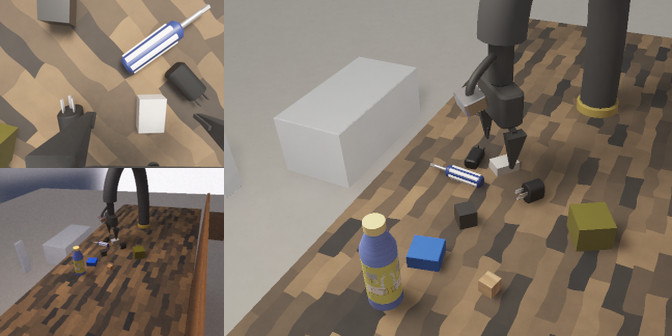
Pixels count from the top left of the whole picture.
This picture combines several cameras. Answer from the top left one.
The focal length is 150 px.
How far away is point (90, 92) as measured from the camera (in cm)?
19.5

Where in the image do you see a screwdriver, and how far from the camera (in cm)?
(157, 43), 15.7 cm

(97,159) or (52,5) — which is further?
(97,159)

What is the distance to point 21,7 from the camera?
0.167 metres

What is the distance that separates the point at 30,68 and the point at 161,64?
166 mm

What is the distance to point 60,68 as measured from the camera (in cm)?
18.6

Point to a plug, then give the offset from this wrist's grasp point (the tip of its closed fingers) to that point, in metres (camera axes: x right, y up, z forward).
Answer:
(185,82), offset (0.055, 0.032, 0.030)

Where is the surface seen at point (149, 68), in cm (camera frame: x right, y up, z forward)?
(4.8, 2.0, 18.8)

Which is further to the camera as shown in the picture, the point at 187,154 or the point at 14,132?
the point at 187,154

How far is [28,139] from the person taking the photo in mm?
211

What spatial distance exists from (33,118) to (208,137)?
25.2 centimetres

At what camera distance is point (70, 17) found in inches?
5.73

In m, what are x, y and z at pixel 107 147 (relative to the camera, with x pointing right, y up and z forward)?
(-0.006, -0.094, 0.217)

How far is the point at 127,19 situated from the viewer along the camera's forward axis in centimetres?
17.3

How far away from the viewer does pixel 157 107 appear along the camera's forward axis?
0.183 metres

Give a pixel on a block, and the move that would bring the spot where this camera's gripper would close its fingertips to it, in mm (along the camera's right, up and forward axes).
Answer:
(151,113), offset (17, -8, 43)

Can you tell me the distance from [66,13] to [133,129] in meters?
0.167

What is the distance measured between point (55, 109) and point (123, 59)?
11.6 centimetres

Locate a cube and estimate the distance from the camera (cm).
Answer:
(57, 12), 14.1 cm

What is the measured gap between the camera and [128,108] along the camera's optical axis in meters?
0.202

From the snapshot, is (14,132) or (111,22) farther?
(14,132)
